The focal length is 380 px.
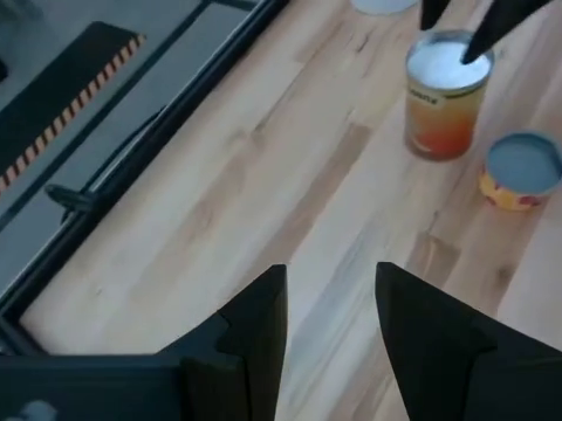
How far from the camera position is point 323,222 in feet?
1.23

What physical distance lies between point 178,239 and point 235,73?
0.24 metres

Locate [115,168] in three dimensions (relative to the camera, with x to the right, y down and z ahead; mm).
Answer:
(-198, -50, 461)

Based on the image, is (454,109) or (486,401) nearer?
(486,401)

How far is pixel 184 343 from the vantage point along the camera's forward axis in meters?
0.06

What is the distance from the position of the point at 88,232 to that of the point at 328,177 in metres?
0.28

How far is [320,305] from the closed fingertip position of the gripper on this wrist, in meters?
0.24

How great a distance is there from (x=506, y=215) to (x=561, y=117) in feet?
0.41

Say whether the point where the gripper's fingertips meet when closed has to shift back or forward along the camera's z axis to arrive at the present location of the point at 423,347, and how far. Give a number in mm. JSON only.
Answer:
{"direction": "back", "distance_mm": 36}

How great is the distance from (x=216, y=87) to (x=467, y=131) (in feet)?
1.05

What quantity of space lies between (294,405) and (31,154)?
2.12 m

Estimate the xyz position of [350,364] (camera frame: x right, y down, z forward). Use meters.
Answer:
(0.058, 0.127, 0.309)

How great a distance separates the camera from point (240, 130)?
46.1 cm

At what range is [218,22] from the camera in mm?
2035

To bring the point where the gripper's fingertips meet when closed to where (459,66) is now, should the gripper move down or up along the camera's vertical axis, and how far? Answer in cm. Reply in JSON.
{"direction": "up", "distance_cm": 13.6}

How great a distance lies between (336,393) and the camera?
0.30 m

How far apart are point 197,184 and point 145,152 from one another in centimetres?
8.5

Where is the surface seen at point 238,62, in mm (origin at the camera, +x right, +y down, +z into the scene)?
(-58, -202, 519)

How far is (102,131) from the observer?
1.87 meters

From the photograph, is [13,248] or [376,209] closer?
[376,209]

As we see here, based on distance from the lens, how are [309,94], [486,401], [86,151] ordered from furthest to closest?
[86,151] → [309,94] → [486,401]

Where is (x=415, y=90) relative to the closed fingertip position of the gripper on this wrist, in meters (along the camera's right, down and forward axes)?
(0.097, -0.120, 0.202)

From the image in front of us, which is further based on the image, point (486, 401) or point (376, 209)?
point (376, 209)

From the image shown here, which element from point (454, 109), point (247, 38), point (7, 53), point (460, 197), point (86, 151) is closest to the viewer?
point (454, 109)

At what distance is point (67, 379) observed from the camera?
0.118 feet

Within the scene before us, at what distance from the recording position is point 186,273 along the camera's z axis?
39.0cm

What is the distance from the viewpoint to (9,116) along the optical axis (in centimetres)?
214.1
